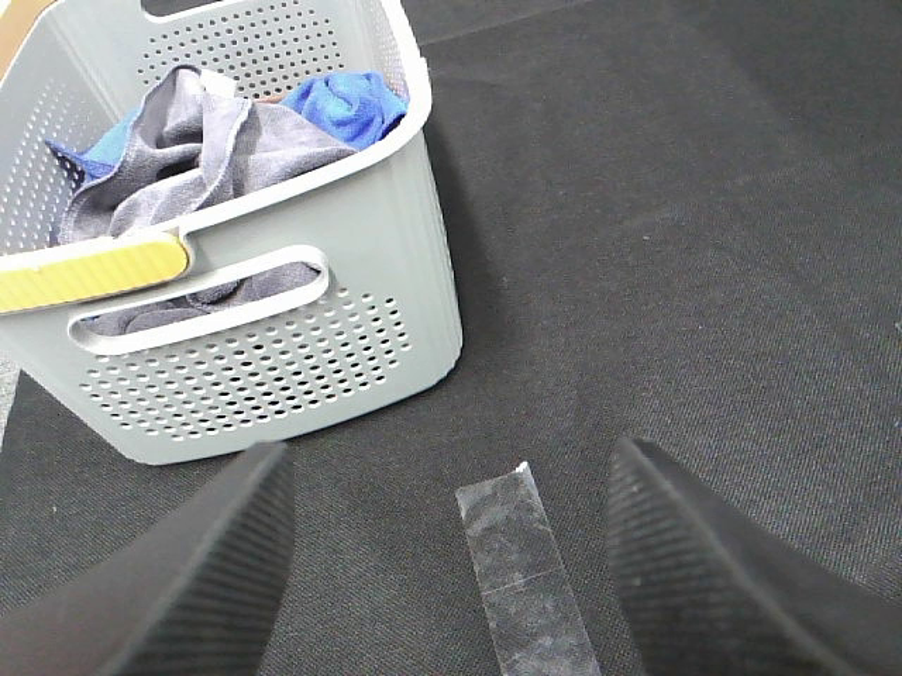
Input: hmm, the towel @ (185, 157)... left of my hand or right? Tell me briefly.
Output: Looks like left.
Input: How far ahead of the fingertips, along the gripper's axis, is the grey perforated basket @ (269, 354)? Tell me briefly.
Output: About 24.3 cm along the axis.
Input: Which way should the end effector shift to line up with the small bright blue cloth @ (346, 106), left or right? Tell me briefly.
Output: Left!
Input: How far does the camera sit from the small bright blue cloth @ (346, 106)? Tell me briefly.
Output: Approximately 51.2 cm.
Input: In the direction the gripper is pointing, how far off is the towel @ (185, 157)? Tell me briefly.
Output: Looks like 37.4 cm.
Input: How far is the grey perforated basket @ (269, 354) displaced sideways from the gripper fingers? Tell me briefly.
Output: Maybe 9.3 cm left.
